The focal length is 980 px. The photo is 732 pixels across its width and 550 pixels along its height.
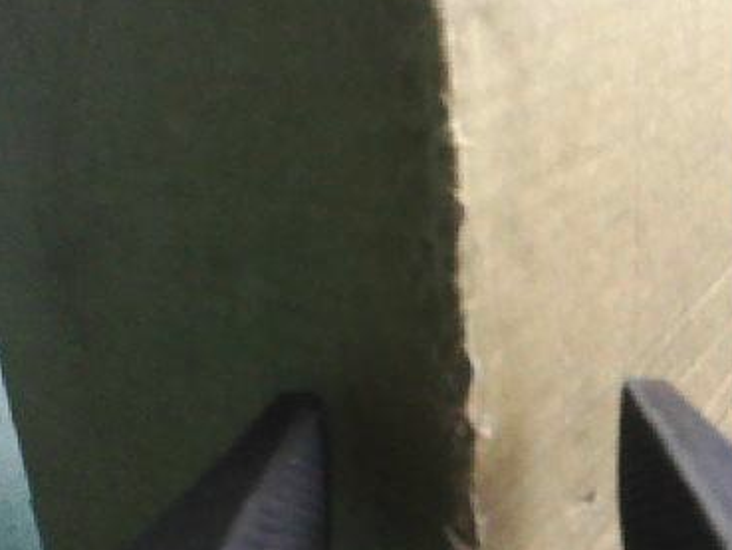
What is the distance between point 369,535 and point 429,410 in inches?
0.88

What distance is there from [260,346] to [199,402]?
1.7cm

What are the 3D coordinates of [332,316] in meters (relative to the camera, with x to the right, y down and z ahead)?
(-0.004, 0.005, 0.115)

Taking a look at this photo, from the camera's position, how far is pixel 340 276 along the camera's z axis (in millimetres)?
112

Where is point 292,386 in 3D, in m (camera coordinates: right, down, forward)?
(-0.009, 0.014, 0.123)

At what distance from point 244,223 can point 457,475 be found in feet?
0.126

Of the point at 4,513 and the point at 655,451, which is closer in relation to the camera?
the point at 655,451

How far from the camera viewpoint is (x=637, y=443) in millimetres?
106

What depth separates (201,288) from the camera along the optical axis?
126 mm

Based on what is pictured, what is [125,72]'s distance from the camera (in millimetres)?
119

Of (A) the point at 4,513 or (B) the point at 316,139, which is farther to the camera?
(A) the point at 4,513

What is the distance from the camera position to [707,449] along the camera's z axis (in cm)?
9.5

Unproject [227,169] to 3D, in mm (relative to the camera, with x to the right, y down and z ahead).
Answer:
(-16, -12, 115)

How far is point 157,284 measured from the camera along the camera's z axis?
0.131 meters

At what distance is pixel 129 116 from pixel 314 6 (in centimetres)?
3.3

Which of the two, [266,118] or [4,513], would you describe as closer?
[266,118]

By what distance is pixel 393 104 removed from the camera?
98mm

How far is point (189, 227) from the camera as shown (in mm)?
123

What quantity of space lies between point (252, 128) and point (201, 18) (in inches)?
0.52

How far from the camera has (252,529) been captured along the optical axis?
0.090 metres

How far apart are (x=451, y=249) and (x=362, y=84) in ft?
0.064
